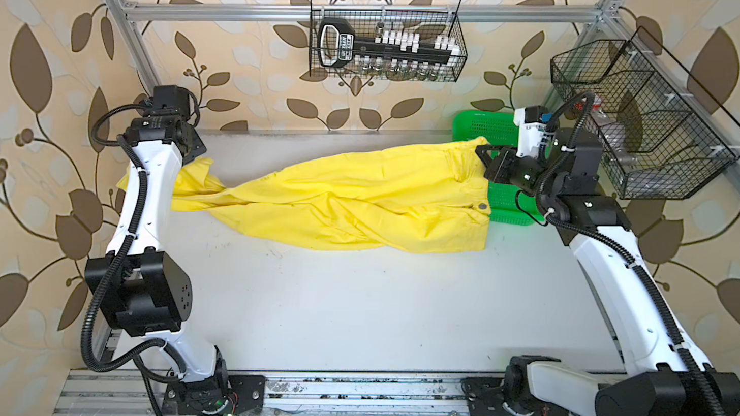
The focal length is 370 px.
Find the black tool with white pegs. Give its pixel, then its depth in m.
(339, 44), 0.857 m
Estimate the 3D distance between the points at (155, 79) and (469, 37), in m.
0.893
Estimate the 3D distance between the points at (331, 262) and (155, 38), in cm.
76.1
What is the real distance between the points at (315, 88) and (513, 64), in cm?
57.4
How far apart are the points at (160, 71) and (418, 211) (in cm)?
82.7
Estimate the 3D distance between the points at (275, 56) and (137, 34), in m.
0.363
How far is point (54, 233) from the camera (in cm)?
74.0
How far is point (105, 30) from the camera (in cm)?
91.1
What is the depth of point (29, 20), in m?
0.678
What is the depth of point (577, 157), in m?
0.541
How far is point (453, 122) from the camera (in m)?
1.169
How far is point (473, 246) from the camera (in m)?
0.921
